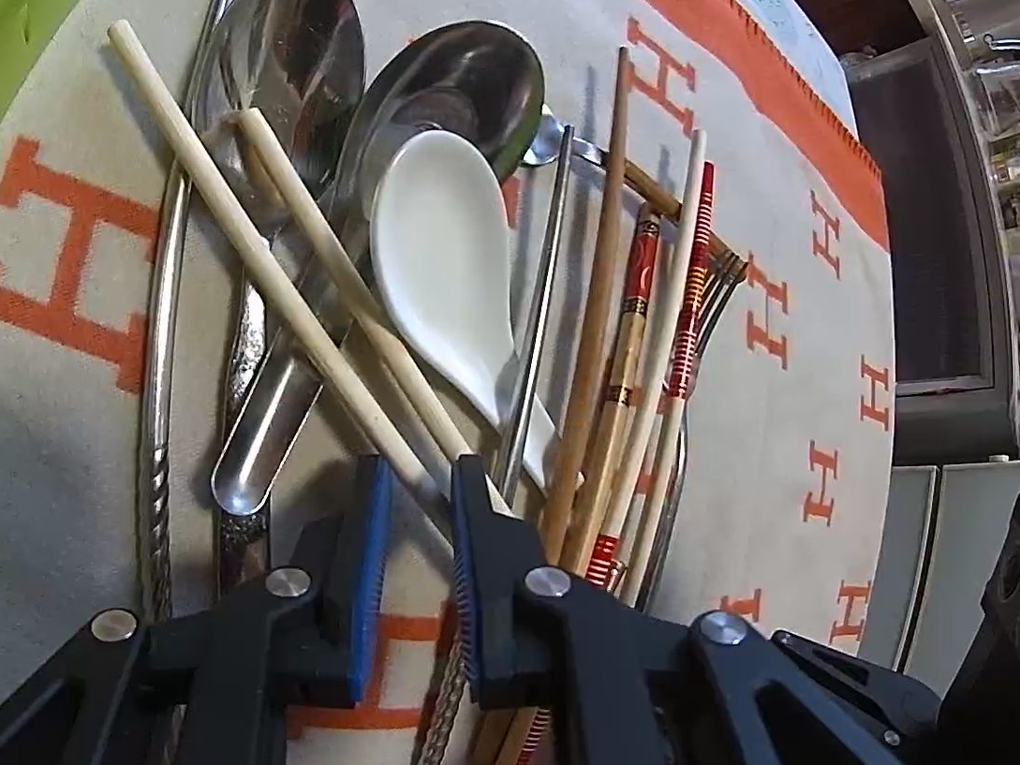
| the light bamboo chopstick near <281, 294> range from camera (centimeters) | 12.0 |
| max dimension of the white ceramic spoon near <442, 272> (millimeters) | 57 |
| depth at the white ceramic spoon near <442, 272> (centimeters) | 13.0 |
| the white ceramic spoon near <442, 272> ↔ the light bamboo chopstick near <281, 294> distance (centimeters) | 3.6 |
